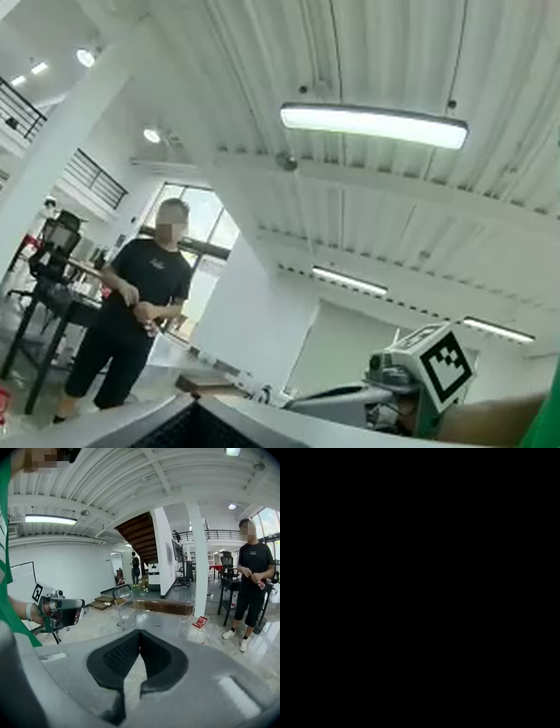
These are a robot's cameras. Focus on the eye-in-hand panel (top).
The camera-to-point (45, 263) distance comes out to 7.7 ft.
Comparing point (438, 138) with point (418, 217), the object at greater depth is point (418, 217).
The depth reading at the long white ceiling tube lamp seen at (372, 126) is 5.9 ft.
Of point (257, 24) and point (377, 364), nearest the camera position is point (377, 364).
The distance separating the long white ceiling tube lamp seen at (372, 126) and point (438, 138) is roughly 1.3 ft.
